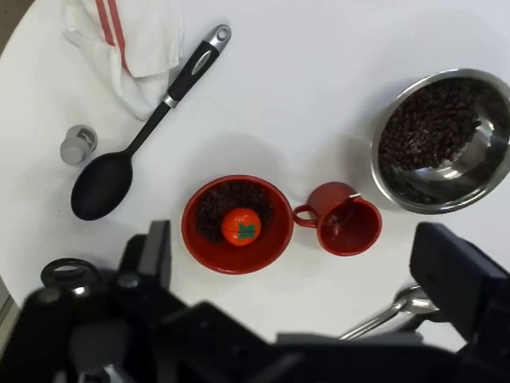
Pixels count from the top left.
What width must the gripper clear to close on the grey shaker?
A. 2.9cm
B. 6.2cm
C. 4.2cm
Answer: C
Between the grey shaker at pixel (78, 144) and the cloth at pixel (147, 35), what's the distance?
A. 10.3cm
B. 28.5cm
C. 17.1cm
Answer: C
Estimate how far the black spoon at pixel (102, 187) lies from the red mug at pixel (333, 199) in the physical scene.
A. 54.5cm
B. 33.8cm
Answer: B
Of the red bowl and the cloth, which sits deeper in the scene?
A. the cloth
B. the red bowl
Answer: B
